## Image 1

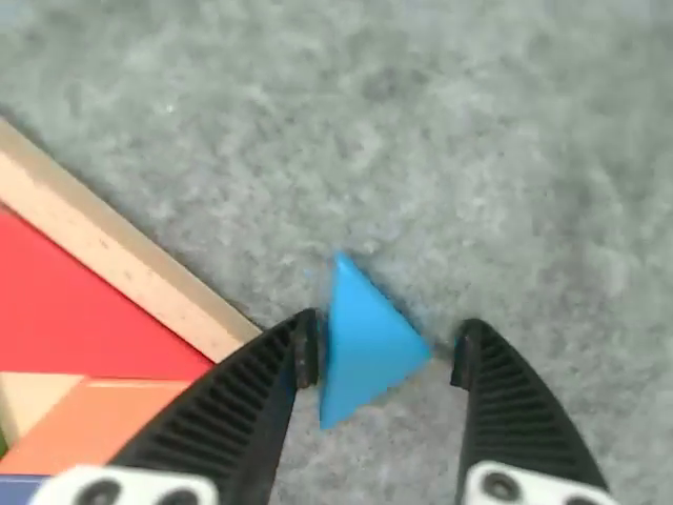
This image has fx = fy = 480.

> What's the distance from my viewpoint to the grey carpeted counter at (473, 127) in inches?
Around 4.2 in
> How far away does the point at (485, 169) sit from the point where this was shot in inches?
Around 4.4 in
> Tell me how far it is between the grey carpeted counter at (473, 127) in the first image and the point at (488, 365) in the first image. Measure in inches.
Around 2.1 in
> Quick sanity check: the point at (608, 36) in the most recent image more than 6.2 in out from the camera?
No
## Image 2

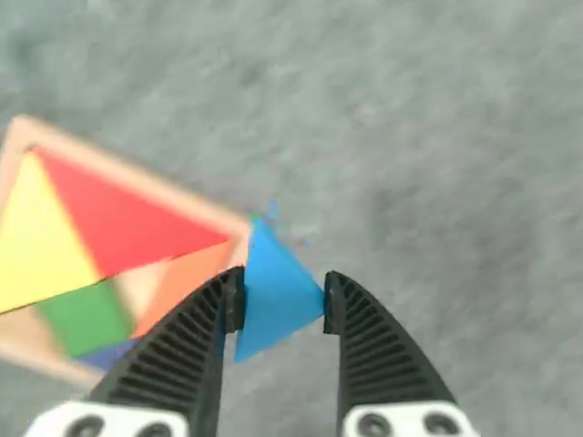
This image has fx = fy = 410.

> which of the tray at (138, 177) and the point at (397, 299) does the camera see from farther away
The point at (397, 299)
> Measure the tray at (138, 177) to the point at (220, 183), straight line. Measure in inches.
Around 1.6 in
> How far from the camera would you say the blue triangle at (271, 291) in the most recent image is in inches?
Around 5.0 in
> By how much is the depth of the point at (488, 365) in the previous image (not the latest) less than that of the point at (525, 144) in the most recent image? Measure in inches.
4.8 in
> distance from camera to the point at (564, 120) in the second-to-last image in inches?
Around 4.2 in
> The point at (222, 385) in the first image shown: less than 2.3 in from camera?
No
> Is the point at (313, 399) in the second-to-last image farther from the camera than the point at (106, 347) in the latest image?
No
